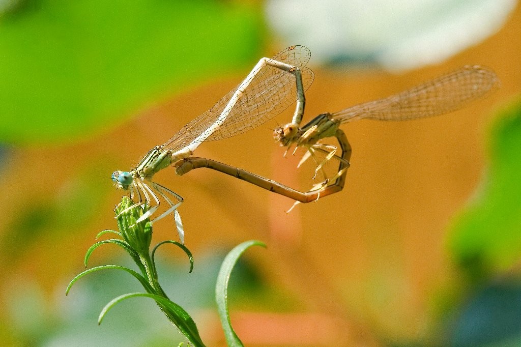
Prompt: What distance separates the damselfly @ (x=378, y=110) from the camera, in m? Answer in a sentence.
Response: From the viewpoint of this photo, the damselfly @ (x=378, y=110) is 0.118 m away.

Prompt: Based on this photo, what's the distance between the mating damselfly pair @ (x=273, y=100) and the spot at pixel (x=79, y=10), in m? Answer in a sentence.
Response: The actual distance between the mating damselfly pair @ (x=273, y=100) and the spot at pixel (x=79, y=10) is close to 0.035 m.

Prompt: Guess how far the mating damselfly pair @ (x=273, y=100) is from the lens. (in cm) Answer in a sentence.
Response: The estimated depth of the mating damselfly pair @ (x=273, y=100) from the camera is 11.4 cm.

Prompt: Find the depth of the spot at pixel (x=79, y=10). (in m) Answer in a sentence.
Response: The camera sees the spot at pixel (x=79, y=10) at a depth of 0.126 m.

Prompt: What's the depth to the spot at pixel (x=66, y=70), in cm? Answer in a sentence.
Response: The spot at pixel (x=66, y=70) lies at roughly 13.2 cm from the camera.

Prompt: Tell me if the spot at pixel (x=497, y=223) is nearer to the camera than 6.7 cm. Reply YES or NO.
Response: NO

